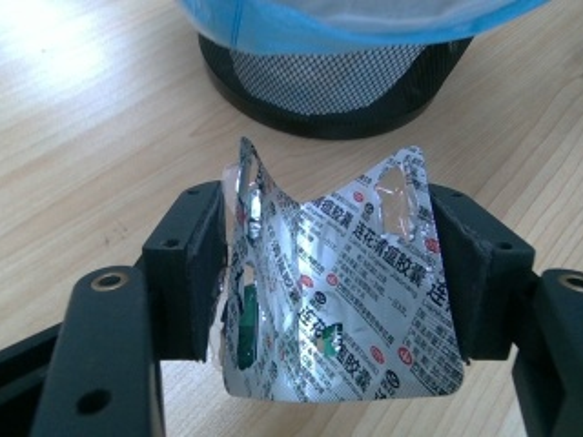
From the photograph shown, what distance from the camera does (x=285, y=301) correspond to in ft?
0.314

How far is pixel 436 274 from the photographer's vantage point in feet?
0.296

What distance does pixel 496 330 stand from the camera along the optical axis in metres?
0.082

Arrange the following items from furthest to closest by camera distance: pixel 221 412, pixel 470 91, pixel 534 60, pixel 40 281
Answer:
pixel 534 60
pixel 470 91
pixel 40 281
pixel 221 412

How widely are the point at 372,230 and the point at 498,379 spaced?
0.150 meters

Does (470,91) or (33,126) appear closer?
(33,126)

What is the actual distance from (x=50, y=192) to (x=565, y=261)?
1.012 feet

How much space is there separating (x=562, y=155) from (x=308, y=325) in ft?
0.896

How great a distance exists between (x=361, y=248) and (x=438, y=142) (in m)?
0.202

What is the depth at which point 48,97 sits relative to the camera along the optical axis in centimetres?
26.6

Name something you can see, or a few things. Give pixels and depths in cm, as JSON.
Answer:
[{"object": "waste bin", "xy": [337, 86], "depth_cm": 24.0}, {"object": "silver foil blister pack", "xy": [337, 301], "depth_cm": 9.7}, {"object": "wooden table", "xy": [46, 137], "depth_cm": 24.9}]

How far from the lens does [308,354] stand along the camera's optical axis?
9.3cm

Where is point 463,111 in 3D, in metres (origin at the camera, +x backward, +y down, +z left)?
(-0.291, -0.079, -0.128)

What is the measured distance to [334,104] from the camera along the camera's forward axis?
0.255 m

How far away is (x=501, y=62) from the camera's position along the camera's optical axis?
12.76 inches

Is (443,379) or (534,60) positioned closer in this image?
(443,379)

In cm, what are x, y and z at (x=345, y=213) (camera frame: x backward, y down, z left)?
(-10.6, -0.1, -1.4)

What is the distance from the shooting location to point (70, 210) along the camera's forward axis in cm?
22.5
